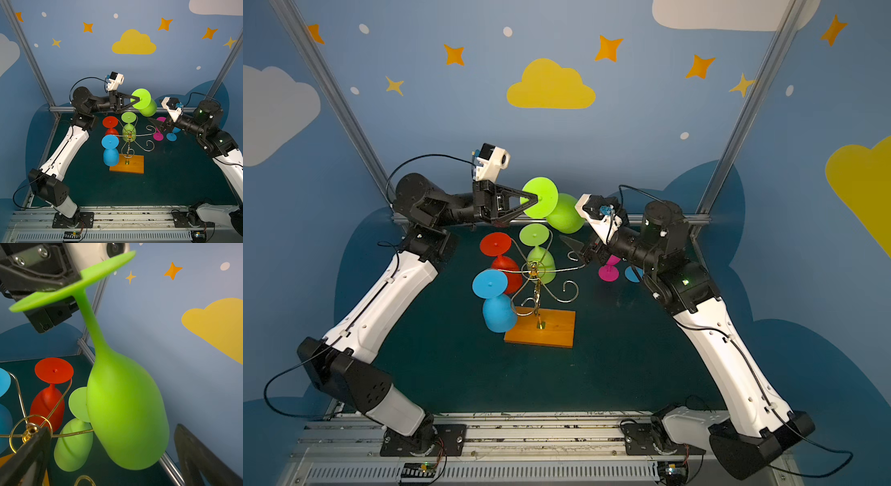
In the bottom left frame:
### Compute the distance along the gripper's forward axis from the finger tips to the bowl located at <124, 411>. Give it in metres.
0.020 m

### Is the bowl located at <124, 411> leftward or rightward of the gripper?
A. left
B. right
B

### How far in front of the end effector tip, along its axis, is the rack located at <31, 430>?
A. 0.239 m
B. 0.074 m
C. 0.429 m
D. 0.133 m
B

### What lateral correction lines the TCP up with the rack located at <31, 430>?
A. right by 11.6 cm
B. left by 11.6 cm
B

